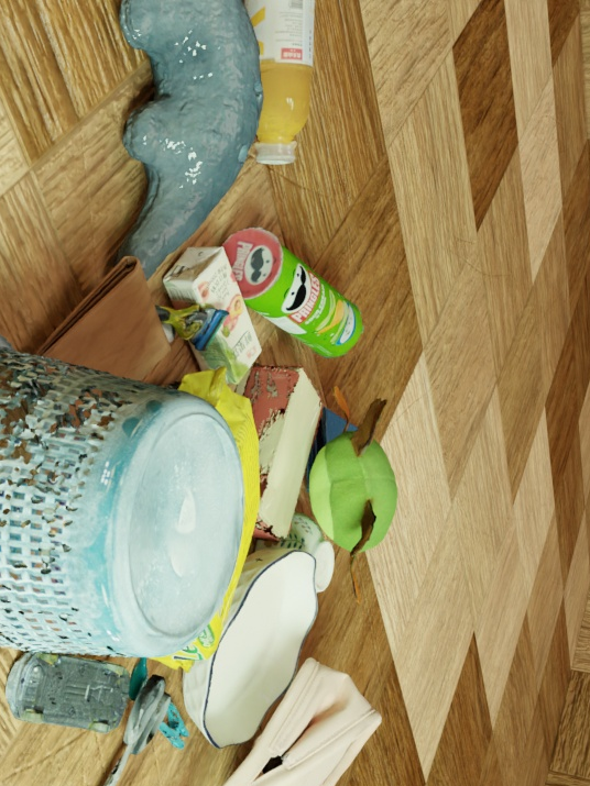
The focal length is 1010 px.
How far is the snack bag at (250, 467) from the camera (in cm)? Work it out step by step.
Endpoints: (217, 368), (188, 670)
Actual span ≈ 24.8 cm
Span in pixels = sqrt((217 - 188)^2 + (670 - 368)^2) = 303 px
Depth = focal length * actual span / span in pixels = 1010 * 24.8 / 303 = 82.7 cm
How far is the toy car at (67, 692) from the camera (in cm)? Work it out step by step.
Endpoints: (6, 683), (128, 702)
Actual span ≈ 9.5 cm
Span in pixels = sqrt((128 - 6)^2 + (702 - 683)^2) = 123 px
Depth = focal length * actual span / span in pixels = 1010 * 9.5 / 123 = 78.0 cm
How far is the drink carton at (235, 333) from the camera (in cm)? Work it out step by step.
Endpoints: (186, 249), (243, 392)
Actual span ≈ 14.0 cm
Span in pixels = sqrt((243 - 186)^2 + (392 - 249)^2) = 154 px
Depth = focal length * actual span / span in pixels = 1010 * 14.0 / 154 = 91.8 cm
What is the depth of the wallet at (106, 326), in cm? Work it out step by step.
Endpoints: (137, 260), (45, 356)
Actual span ≈ 10.2 cm
Span in pixels = sqrt((137 - 45)^2 + (356 - 260)^2) = 133 px
Depth = focal length * actual span / span in pixels = 1010 * 10.2 / 133 = 77.5 cm
